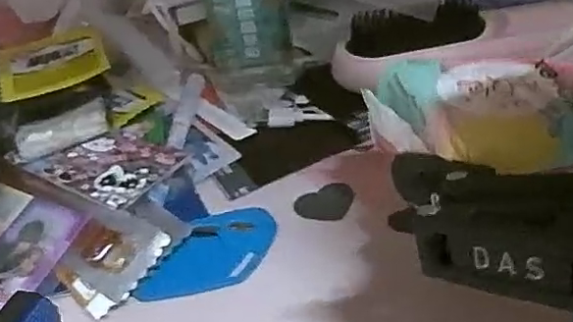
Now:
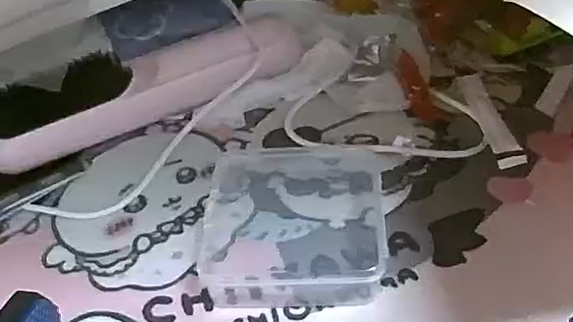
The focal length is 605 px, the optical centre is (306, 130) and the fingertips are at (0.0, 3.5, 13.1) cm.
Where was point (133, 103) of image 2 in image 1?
[493, 46]
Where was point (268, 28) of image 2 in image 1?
out of view
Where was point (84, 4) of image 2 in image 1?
out of view
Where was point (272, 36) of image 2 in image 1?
out of view
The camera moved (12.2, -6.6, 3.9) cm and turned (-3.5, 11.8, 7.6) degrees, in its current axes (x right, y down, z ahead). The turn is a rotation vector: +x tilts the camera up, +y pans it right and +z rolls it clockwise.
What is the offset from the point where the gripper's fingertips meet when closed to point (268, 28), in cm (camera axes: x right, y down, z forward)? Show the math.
In image 1: out of view, so can't triangulate
Depth by eye: about 35.5 cm
Right of the camera = (x - centre x) * depth / focal length = (268 - 306) * 35.5 / 605 = -2.2 cm
Down from the camera = (y - centre y) * depth / focal length = (28 - 130) * 35.5 / 605 = -6.0 cm
Offset = (right, down, depth) - fingertips = (-2.2, -6.0, 35.5) - (0.0, 3.5, 13.1) = (-2.2, -9.5, 22.4) cm
Between the fingers? no
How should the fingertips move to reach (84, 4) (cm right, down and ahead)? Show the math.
In image 1: out of view, so can't triangulate
Depth by eye: about 32.5 cm
Right of the camera: about -12.7 cm
Down from the camera: about -7.2 cm
Offset = (right, down, depth) - fingertips = (-12.7, -7.2, 32.5) - (0.0, 3.5, 13.1) = (-12.7, -10.7, 19.4) cm
Between the fingers? no
